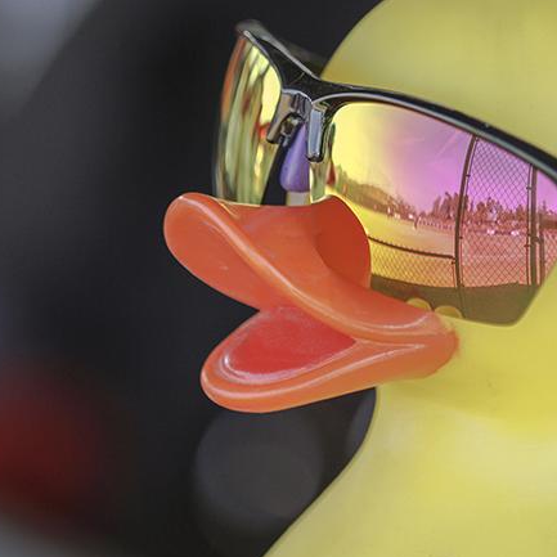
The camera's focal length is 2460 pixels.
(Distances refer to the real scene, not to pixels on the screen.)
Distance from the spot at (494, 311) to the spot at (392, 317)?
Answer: roughly 2.4 cm
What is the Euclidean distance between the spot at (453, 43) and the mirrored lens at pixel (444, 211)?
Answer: roughly 3.9 cm
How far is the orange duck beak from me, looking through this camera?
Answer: roughly 56.6 cm
